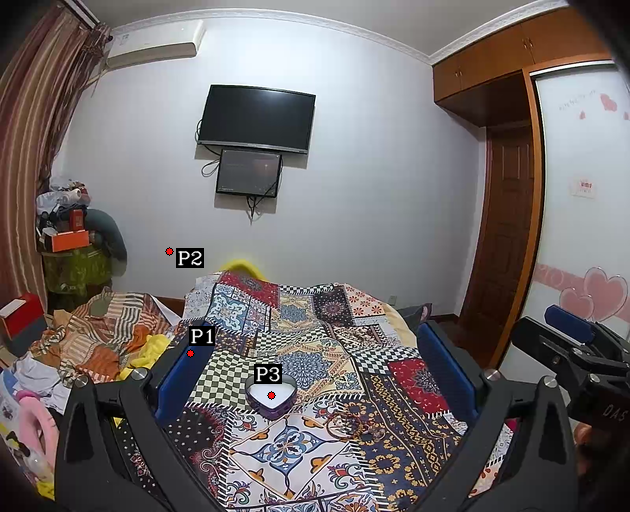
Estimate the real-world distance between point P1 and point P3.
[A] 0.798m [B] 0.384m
[B] 0.384m
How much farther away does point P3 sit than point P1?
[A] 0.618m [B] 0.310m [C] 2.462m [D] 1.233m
[B] 0.310m
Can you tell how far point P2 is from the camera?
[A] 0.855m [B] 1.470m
[B] 1.470m
